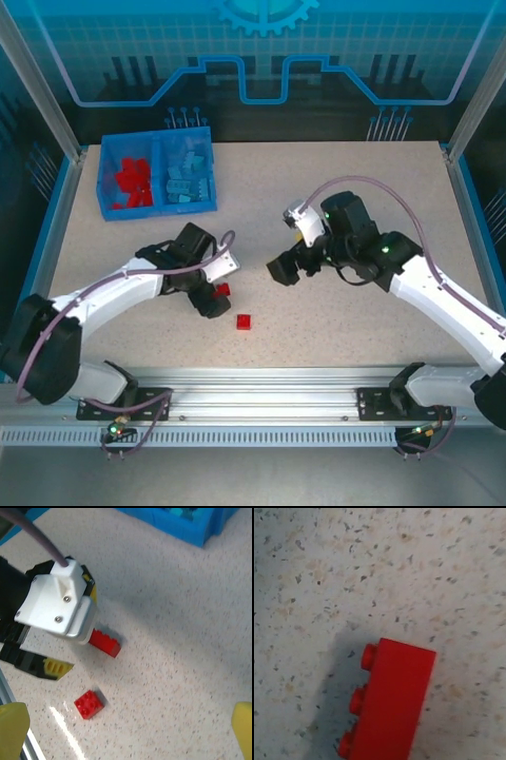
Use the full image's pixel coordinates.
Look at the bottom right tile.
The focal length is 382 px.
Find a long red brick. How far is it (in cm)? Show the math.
Location: (383, 735)
Endpoints: (353, 727), (412, 743)
Size in the image = sqrt((412 - 353)^2 + (743 - 727)^2) = 61 px
Real size ≈ 2.1 cm
Depth = focal length * real size / size in the image = 382 * 2.1 / 61 = 13.2 cm
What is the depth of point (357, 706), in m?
0.133
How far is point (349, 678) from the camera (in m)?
0.156
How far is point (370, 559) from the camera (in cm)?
15.2
